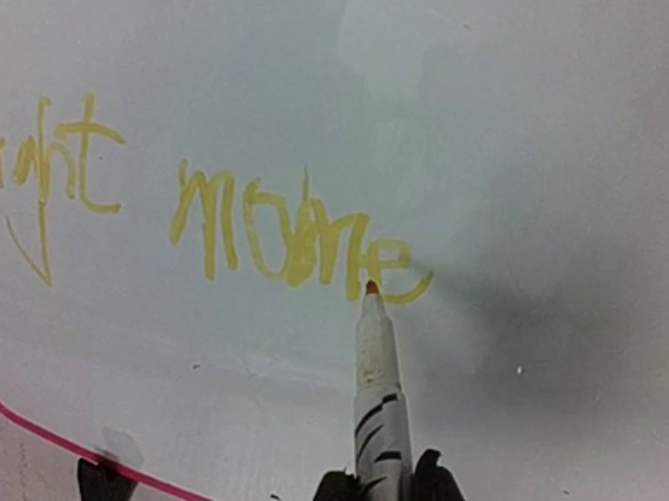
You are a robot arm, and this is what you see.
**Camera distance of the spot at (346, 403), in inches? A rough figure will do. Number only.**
8

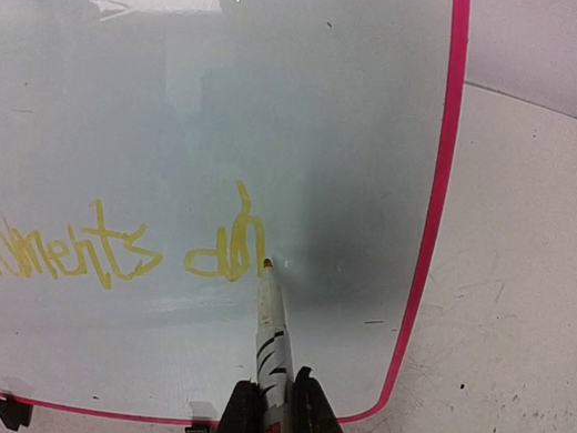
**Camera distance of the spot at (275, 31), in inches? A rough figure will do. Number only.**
5

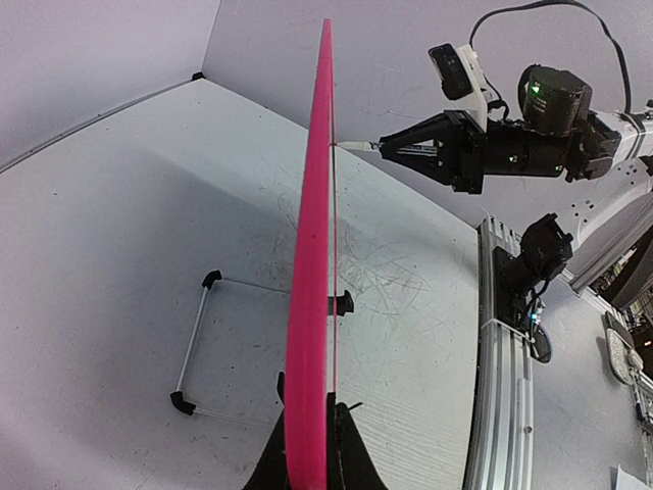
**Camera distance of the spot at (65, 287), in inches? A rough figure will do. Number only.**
12

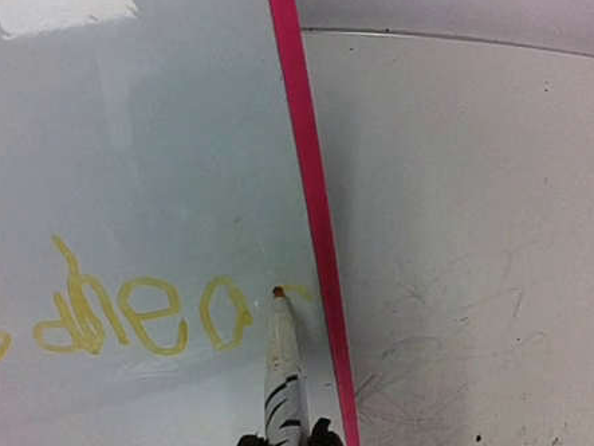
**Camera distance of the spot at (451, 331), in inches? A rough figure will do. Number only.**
11

